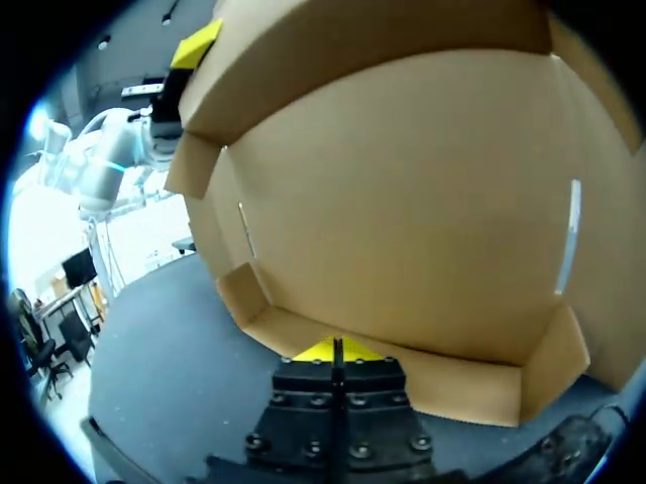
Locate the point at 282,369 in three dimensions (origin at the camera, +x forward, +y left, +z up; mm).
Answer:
(73, 22, -44)

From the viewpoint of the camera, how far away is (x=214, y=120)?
0.093 meters

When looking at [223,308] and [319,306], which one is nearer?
[319,306]

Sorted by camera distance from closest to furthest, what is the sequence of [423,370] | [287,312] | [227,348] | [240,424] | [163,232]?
[240,424] < [423,370] < [227,348] < [287,312] < [163,232]

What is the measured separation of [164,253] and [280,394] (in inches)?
109.91

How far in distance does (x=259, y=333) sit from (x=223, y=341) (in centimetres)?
3.1

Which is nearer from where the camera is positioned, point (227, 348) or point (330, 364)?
point (330, 364)

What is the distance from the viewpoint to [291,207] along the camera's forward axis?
128 mm

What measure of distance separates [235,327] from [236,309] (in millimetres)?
16

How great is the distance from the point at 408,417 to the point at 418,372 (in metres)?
0.050

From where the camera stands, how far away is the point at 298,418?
52mm

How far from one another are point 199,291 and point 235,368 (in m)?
0.187

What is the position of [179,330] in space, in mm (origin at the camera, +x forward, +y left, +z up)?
(153, 152, -69)

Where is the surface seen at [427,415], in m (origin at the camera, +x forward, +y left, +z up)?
(0.068, -0.040, -0.069)

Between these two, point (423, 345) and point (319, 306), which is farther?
point (319, 306)

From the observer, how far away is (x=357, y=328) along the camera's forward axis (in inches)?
5.32

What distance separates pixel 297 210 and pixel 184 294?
0.236 meters

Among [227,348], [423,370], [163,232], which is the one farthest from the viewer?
[163,232]

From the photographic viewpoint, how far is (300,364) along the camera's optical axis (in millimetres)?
79

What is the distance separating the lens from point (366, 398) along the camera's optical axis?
0.062m

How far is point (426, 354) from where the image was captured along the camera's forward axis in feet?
0.348

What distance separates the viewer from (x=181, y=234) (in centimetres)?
225.1

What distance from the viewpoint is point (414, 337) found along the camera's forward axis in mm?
111
